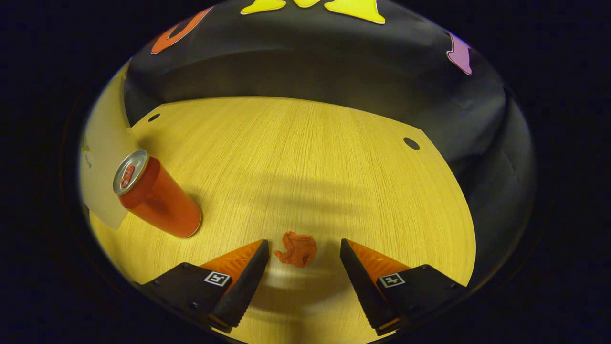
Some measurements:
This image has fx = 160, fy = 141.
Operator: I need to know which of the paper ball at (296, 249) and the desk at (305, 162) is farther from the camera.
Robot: the desk
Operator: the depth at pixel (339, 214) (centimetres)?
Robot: roughly 17.0cm
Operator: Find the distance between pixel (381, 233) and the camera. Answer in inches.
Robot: roughly 6.2in
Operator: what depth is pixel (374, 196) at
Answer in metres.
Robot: roughly 0.194m
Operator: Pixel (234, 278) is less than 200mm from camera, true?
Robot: yep
